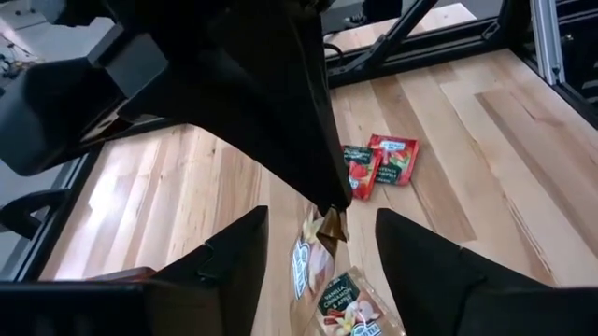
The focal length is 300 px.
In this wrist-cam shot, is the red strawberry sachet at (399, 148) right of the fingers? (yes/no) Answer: Yes.
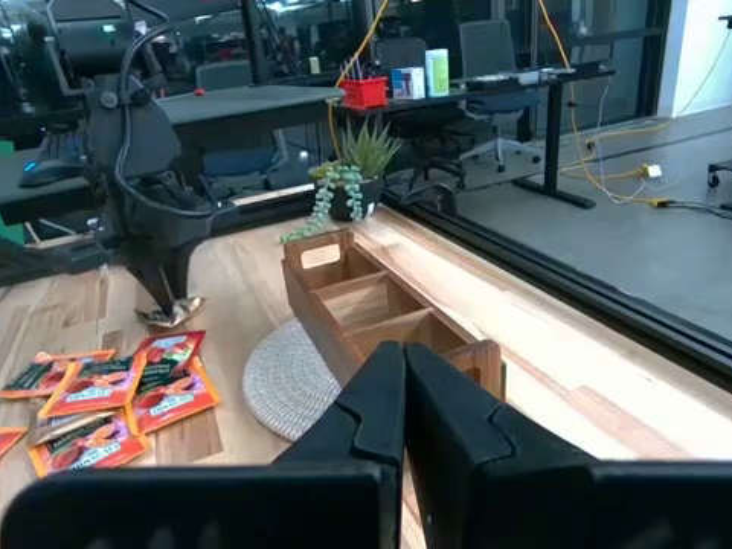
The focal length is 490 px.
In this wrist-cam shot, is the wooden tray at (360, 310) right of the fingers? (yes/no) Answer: No.
